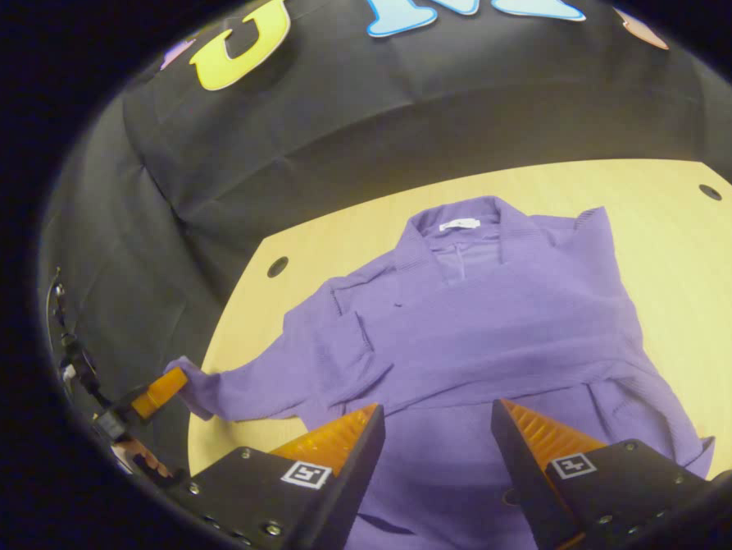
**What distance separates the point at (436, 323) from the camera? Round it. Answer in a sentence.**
The estimated depth of the point at (436, 323) from the camera is 10 in.

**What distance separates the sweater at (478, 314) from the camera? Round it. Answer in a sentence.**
The estimated depth of the sweater at (478, 314) from the camera is 9 in.

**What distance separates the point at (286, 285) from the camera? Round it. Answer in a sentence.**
The estimated depth of the point at (286, 285) from the camera is 19 in.

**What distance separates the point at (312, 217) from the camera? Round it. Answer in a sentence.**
The estimated depth of the point at (312, 217) from the camera is 25 in.

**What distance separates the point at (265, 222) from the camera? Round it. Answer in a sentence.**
The estimated depth of the point at (265, 222) from the camera is 27 in.

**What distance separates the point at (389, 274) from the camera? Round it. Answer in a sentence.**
The estimated depth of the point at (389, 274) from the camera is 13 in.

